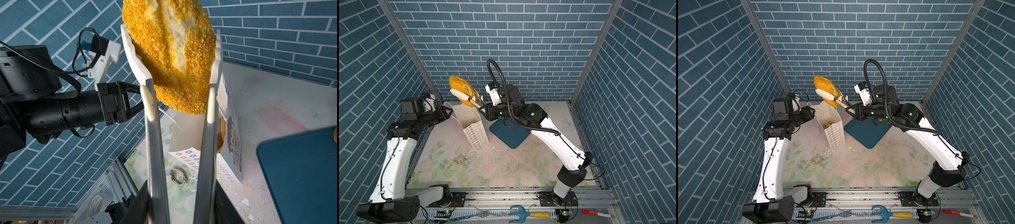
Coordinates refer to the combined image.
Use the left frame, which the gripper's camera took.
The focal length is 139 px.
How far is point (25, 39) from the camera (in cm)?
38.7
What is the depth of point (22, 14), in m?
0.370
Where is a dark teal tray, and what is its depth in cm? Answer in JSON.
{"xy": [320, 180], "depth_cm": 36.5}
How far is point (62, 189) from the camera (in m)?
0.606
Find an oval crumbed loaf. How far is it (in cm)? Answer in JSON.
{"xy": [170, 48], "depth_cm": 12.9}
